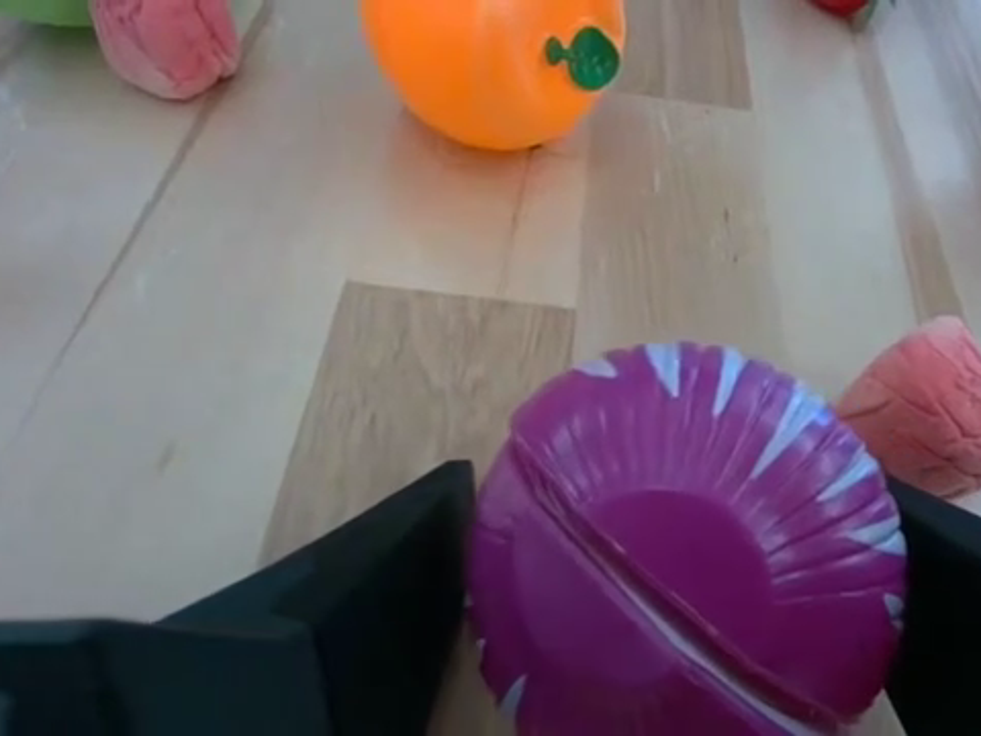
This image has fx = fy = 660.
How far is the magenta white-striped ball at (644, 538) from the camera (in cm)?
7.6
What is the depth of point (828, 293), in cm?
14.9
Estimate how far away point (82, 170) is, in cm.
13.8
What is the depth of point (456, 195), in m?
0.148
